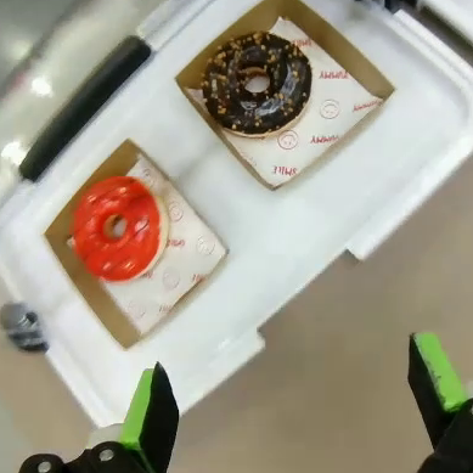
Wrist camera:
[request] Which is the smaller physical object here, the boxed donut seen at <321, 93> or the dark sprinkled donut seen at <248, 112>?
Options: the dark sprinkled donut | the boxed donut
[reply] the dark sprinkled donut
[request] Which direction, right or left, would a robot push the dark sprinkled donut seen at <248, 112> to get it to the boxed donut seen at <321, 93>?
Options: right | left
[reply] right
